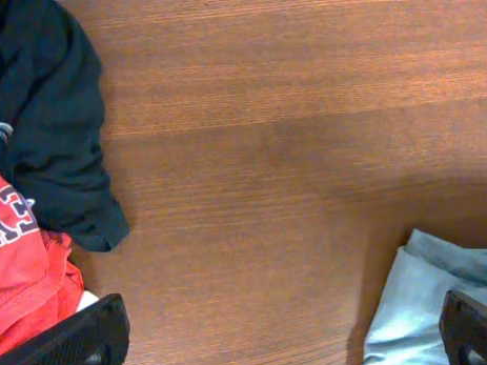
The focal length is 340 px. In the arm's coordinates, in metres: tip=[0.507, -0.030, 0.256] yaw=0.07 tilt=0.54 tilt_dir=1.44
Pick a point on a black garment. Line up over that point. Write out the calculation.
Black garment: at (25, 67)
Where the gripper would land: (255, 241)
Gap right in the image: about -0.202 m
Gap up in the image: about 0.151 m
Image right, in the arm's axes = (cos(yaw), sin(yaw)) = (cos(0.07), sin(0.07)) = (0.998, 0.070)
Image up, in the arm's axes = (-sin(yaw), cos(yaw)) = (-0.070, 0.998)
Move = gap right * image right + gap up * image up = -0.202 * (0.998, 0.070) + 0.151 * (-0.070, 0.998) = (-0.212, 0.137) m
Target = tip + move = (0.507, -0.030) + (-0.212, 0.137) = (0.295, 0.107) m
Length of the move = sqrt((-0.212)^2 + 0.137^2) = 0.252 m
Lined up before the move (within 0.02 m)? 0.252 >= 0.02, so no
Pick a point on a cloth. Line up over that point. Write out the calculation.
Cloth: at (16, 283)
Where the gripper would land: (255, 241)
Gap right in the image: about -0.197 m
Gap up in the image: about -0.031 m
Image right, in the arm's axes = (cos(yaw), sin(yaw)) = (cos(0.07), sin(0.07)) = (0.998, 0.070)
Image up, in the arm's axes = (-sin(yaw), cos(yaw)) = (-0.070, 0.998)
Move = gap right * image right + gap up * image up = -0.197 * (0.998, 0.070) + (-0.031) * (-0.070, 0.998) = (-0.194, -0.045) m
Target = tip + move = (0.507, -0.030) + (-0.194, -0.045) = (0.313, -0.075) m
Length of the move = sqrt((-0.194)^2 + (-0.045)^2) = 0.199 m
Lined up before the move (within 0.02 m)? 0.199 >= 0.02, so no
